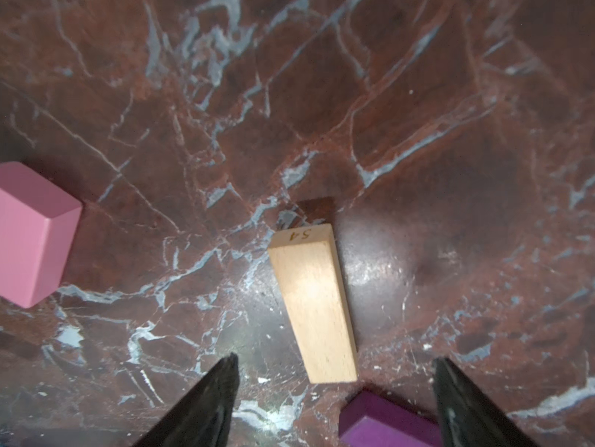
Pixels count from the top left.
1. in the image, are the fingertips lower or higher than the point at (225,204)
Lower.
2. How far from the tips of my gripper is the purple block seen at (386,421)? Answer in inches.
2.9 inches.
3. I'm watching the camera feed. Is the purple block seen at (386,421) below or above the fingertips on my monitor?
Below.
